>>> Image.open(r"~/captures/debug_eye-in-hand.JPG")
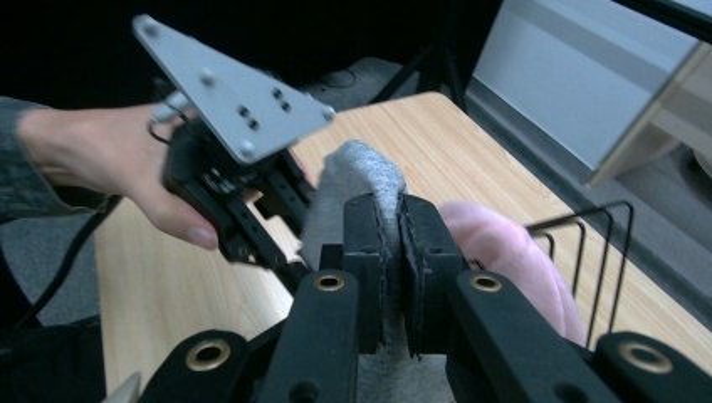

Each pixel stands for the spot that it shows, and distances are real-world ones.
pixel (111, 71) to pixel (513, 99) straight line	62.3 in
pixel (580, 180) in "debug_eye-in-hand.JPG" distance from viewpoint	57.5 in
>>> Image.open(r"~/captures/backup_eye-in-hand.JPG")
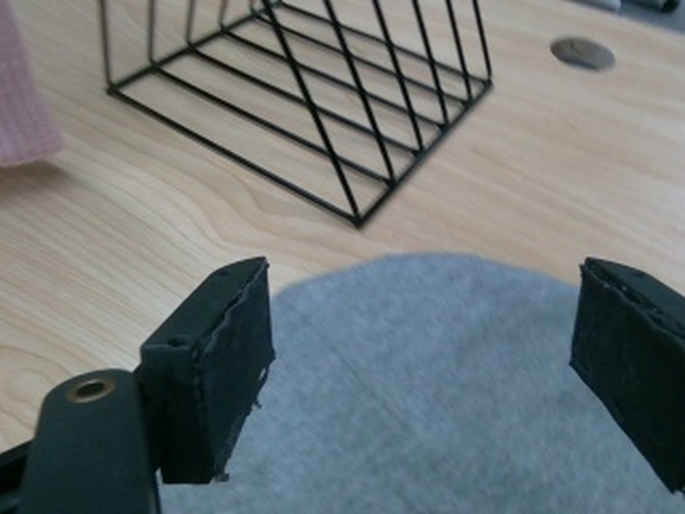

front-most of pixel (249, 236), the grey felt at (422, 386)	The grey felt at (422, 386)
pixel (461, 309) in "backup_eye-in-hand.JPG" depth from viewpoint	7.7 in
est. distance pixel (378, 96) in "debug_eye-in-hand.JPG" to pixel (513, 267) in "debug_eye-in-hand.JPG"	55.8 in
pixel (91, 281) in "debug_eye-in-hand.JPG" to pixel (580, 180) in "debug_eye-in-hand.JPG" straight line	68.7 in
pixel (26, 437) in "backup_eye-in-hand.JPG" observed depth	6.8 in
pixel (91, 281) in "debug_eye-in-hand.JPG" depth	41.0 in
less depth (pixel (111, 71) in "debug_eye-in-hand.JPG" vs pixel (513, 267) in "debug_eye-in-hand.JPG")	Pixel (513, 267) in "debug_eye-in-hand.JPG"
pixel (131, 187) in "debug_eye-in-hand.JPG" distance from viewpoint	8.1 in
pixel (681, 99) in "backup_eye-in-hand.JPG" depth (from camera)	12.0 in
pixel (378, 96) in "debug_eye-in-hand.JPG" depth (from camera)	61.1 in
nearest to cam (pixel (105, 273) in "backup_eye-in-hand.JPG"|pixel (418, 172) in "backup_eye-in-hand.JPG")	Pixel (105, 273) in "backup_eye-in-hand.JPG"
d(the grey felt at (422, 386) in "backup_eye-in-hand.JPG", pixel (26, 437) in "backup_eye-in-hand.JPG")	5.6 in
